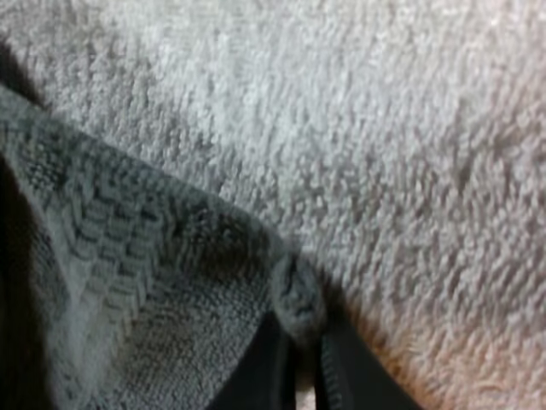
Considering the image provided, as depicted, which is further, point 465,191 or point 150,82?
point 150,82

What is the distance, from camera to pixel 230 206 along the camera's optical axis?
0.121m

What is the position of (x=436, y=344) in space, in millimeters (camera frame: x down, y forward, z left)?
(28, 111, -33)

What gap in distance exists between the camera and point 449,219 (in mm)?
101

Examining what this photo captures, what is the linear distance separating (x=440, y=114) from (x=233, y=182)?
48 millimetres

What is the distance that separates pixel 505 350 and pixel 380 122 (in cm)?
5.2

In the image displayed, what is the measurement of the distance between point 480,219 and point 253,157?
49 mm

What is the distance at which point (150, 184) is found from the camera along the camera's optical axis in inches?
4.88

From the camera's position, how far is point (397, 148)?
10.1cm

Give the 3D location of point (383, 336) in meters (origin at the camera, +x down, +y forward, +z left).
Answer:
(0.027, 0.116, -0.023)

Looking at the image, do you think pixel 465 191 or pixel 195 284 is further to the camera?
pixel 195 284

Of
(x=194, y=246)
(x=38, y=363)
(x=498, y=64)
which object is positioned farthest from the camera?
(x=38, y=363)

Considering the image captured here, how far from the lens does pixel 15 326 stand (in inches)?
6.49

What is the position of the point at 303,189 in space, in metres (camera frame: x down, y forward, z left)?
(-0.005, 0.112, -0.005)

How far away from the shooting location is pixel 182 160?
0.125 metres

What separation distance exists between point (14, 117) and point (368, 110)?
89 millimetres

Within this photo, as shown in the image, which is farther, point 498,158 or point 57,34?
point 57,34

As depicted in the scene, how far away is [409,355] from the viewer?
0.375 feet

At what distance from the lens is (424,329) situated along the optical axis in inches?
4.36

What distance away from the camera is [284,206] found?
0.116m

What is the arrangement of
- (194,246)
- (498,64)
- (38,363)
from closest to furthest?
1. (498,64)
2. (194,246)
3. (38,363)

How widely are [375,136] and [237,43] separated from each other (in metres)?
0.036

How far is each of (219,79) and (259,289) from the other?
0.049 metres
